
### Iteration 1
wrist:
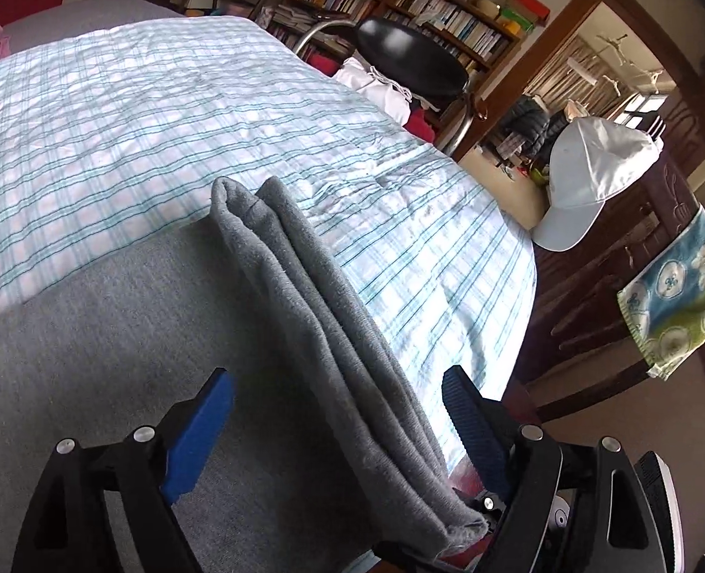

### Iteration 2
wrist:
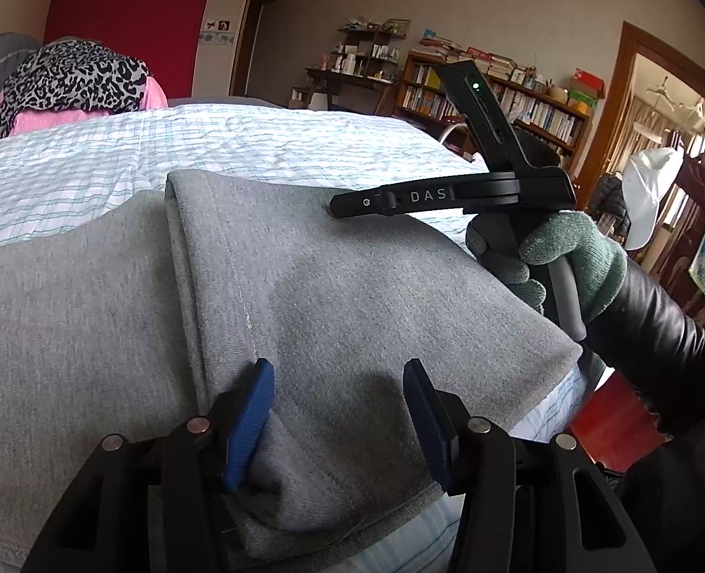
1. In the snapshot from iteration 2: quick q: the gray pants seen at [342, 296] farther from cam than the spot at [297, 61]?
nope
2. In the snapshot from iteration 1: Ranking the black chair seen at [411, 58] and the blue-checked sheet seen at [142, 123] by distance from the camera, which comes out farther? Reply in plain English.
Farther: the black chair
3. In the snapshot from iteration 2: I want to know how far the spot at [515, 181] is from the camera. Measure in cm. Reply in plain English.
Around 15 centimetres.
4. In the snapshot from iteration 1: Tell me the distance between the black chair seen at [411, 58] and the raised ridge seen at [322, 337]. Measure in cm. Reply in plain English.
Best guess: 109 centimetres.
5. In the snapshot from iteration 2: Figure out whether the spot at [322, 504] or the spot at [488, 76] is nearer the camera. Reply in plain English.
The spot at [322, 504], by the look of it.
